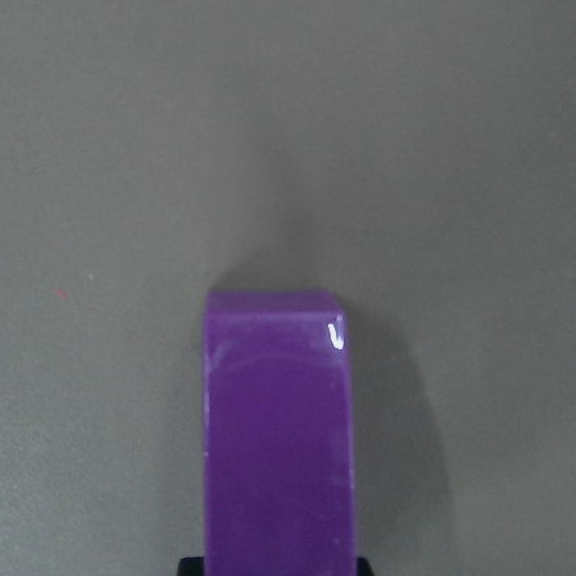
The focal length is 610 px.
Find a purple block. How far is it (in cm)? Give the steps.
Location: (278, 444)
Endpoints: (206, 433), (351, 433)
Apparent size = 351 − 206 = 145 px
Actual size ≈ 3.3 cm
Distance = focal length × actual size / apparent size = 610 × 3.3 / 145 = 13.9 cm
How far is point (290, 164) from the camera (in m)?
0.159
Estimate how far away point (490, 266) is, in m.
0.164
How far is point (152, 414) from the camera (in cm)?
17.2
